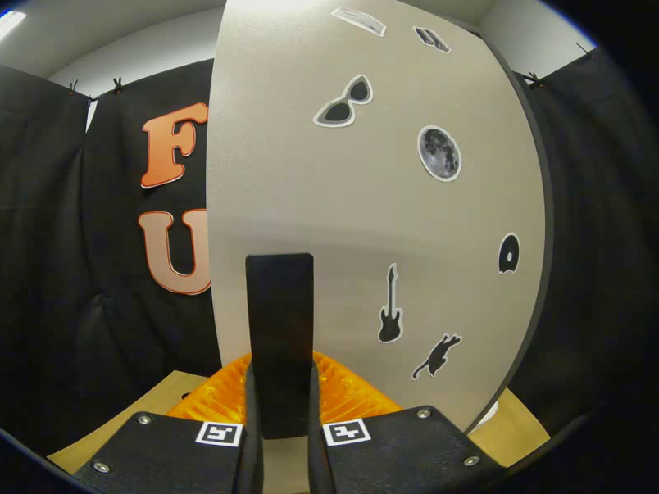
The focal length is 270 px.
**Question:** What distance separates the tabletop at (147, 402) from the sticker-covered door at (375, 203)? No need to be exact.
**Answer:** 89 centimeters.

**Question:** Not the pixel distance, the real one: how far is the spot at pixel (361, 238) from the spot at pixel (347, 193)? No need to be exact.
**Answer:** 4 centimeters.

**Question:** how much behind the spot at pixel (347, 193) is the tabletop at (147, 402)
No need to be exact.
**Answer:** 34 centimeters.

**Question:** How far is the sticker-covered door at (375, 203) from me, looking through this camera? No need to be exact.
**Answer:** 19 centimeters.

